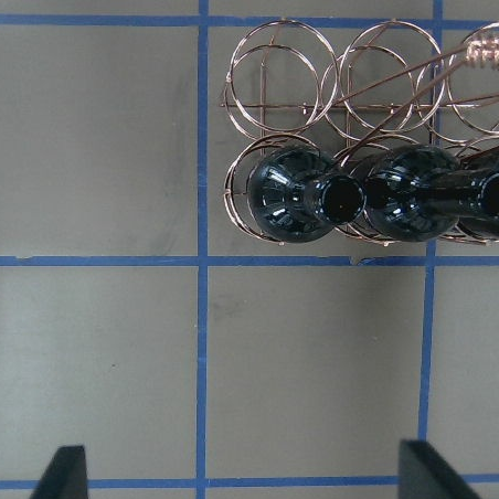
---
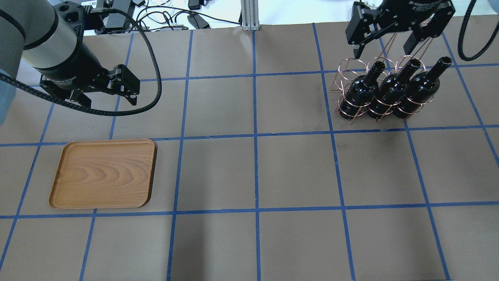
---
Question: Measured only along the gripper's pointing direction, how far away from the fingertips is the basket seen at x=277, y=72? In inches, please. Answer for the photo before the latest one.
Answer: 15.0 in

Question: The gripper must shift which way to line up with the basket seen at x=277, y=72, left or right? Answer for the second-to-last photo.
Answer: Right

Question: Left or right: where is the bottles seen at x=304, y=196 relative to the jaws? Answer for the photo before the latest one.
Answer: Right

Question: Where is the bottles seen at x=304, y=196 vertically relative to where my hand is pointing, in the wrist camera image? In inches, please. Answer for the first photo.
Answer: 3.2 in up

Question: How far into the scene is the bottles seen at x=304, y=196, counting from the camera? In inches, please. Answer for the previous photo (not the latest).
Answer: 12.3 in

